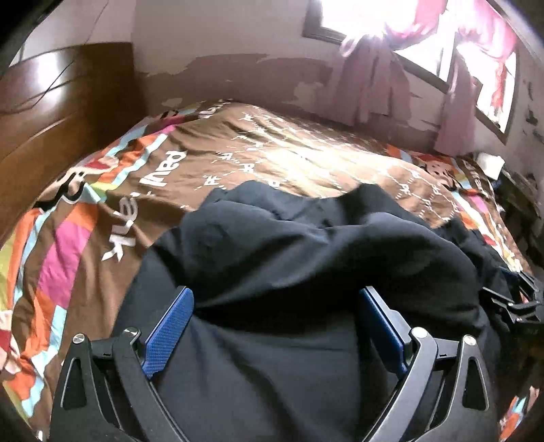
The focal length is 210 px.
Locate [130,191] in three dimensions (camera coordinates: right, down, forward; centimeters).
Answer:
(-29.2, -7.6, 34.8)

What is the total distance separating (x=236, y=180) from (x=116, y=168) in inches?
13.56

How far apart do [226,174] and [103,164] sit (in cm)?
41.4

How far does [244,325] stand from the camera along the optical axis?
11.5 cm

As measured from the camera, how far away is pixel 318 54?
0.703 meters

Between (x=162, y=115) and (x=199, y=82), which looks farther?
(x=199, y=82)

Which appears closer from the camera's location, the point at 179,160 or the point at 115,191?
the point at 115,191

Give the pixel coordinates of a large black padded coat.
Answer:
(299, 258)

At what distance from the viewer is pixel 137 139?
482 millimetres

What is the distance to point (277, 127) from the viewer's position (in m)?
0.641

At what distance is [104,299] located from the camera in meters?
0.188

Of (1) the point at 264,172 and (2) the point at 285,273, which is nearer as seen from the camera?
(2) the point at 285,273

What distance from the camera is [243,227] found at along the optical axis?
0.425ft

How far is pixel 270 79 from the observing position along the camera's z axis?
31.76 inches

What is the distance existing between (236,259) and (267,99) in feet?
3.265

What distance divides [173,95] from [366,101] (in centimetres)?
95.4

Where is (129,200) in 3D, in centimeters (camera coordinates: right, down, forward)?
(-25.6, -5.1, 30.3)

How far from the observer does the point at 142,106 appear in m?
0.829
